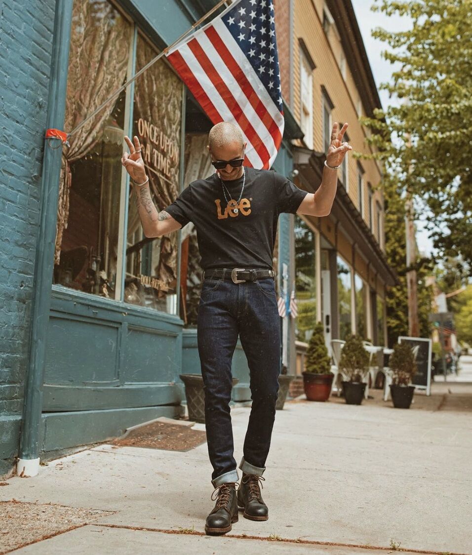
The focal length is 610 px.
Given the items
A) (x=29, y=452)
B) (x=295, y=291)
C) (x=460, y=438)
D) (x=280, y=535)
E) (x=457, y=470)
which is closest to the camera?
(x=280, y=535)

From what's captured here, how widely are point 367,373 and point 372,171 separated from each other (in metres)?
15.8

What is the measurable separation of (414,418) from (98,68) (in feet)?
19.6

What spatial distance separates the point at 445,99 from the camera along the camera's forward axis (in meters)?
11.6

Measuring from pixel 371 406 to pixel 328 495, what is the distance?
6.99 metres

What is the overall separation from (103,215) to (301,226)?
7.82 metres

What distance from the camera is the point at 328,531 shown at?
2.98m

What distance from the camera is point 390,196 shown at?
25.1m

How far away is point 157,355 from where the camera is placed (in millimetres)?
6219

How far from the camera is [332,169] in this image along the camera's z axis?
326 centimetres

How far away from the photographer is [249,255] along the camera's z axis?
3.26m

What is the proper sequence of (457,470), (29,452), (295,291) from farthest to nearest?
(295,291), (457,470), (29,452)

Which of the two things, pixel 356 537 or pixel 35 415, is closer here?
pixel 356 537

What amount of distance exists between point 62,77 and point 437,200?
10.9m

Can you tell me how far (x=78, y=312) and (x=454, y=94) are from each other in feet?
29.7

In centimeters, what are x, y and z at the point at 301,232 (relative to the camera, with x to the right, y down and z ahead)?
(140, -96, 1289)

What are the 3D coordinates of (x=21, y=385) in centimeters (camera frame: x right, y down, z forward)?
(-141, 71, 400)

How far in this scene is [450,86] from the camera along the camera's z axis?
36.5 feet

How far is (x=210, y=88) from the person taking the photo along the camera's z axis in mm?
5293

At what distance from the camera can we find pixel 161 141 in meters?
6.69

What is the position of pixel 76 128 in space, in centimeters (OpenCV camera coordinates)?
(-113, -105, 430)

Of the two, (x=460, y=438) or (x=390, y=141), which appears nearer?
(x=460, y=438)

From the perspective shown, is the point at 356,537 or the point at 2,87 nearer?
the point at 356,537
